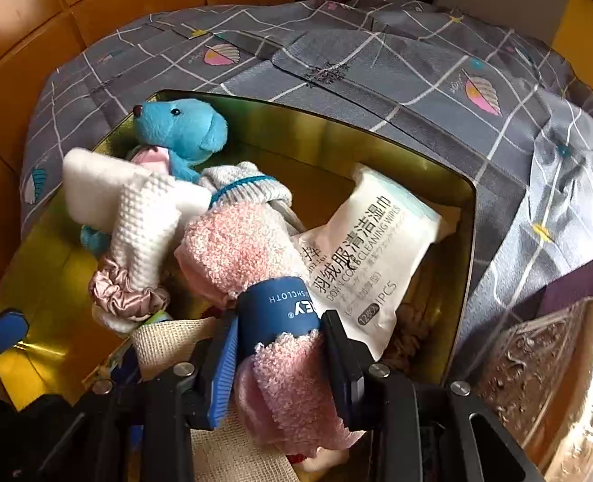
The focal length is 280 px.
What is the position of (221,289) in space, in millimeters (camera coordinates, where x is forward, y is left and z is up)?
(120, 34, -22)

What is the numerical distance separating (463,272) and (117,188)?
192 mm

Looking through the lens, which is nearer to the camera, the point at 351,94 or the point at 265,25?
the point at 351,94

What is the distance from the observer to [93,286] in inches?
4.92

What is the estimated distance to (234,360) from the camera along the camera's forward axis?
0.325 ft

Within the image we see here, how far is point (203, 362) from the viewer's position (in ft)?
0.27

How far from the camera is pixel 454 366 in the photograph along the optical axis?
0.492 ft

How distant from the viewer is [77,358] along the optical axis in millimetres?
158

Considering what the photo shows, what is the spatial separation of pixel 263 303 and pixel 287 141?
144 millimetres

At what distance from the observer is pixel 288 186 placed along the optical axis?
8.41 inches

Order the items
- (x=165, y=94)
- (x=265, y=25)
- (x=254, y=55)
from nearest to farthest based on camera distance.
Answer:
1. (x=165, y=94)
2. (x=254, y=55)
3. (x=265, y=25)

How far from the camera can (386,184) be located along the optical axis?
0.16 metres

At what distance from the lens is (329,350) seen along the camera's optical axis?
97 millimetres

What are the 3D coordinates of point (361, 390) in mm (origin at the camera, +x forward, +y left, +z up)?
(74, -20, -46)

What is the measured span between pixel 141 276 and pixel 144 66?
406 mm

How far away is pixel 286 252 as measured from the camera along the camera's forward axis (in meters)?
0.13

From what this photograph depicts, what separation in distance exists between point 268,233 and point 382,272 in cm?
6.1

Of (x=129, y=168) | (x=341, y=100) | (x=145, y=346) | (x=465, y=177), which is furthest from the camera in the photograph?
(x=341, y=100)

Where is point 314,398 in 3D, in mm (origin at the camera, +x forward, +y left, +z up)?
(94, -8, -60)

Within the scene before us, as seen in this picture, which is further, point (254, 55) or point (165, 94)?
point (254, 55)

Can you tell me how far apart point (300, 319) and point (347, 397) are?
0.04m

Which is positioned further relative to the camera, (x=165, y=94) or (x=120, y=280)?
(x=165, y=94)

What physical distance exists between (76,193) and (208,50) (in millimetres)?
332
